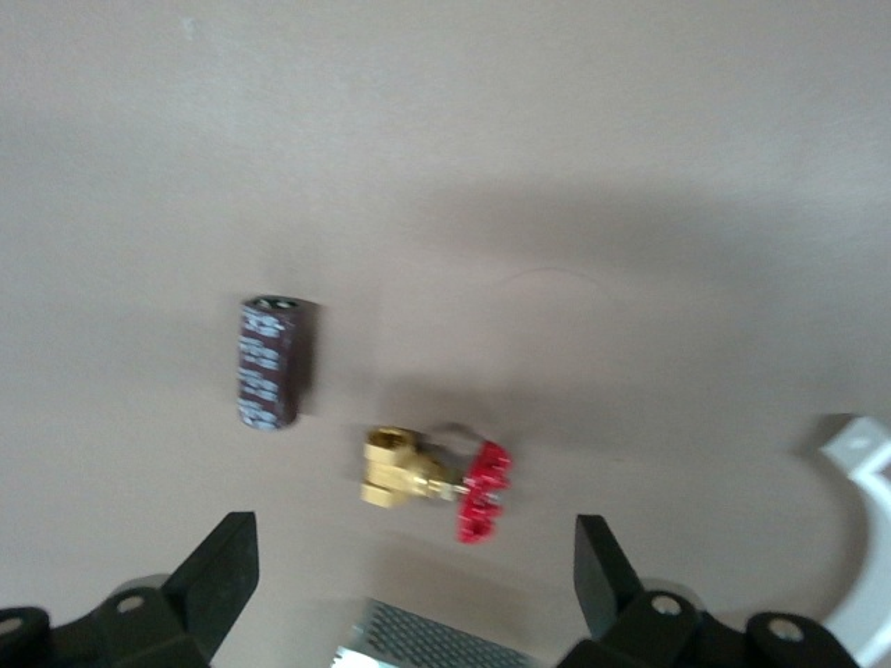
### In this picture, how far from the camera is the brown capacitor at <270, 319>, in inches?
9.8 inches

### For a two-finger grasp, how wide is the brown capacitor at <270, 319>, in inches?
1.0 inches

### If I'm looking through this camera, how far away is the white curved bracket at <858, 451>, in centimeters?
25.8 centimeters

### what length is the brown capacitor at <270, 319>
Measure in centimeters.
6.5 centimeters

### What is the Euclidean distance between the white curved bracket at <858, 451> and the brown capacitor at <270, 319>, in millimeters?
287 millimeters

